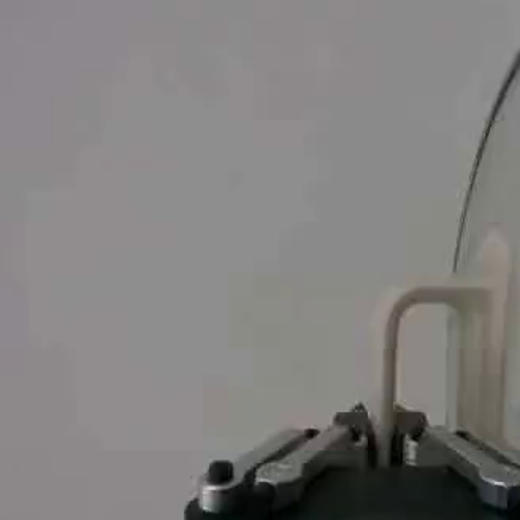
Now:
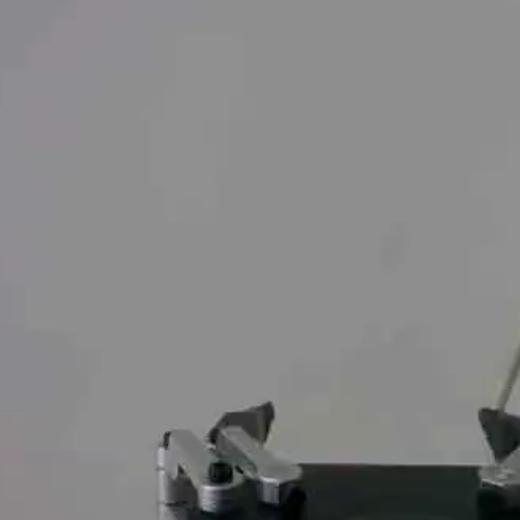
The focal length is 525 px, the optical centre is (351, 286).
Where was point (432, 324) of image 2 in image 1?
[429, 195]
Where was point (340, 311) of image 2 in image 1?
[316, 189]
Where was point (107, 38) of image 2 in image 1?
out of view
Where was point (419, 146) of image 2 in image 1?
out of view
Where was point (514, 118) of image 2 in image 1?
out of view
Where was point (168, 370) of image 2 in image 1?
[122, 278]
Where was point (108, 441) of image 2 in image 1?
[68, 364]
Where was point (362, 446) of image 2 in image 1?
[357, 344]
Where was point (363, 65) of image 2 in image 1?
out of view
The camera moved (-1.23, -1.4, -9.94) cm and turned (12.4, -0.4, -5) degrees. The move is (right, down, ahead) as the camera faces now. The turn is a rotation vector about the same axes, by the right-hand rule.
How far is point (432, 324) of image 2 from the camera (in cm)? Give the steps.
In image 1: (429, 195)
Lens distortion: small
Without the rotation = (429, 195) rotated by (-12.4, 0.4, 5) degrees = (434, 317)
Disparity in y = 317 - 324 = -7 px, too small to triangulate
Depth ≈ 58.6 cm
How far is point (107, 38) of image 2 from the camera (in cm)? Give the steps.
In image 1: out of view, so can't triangulate
Depth ≈ 60.6 cm
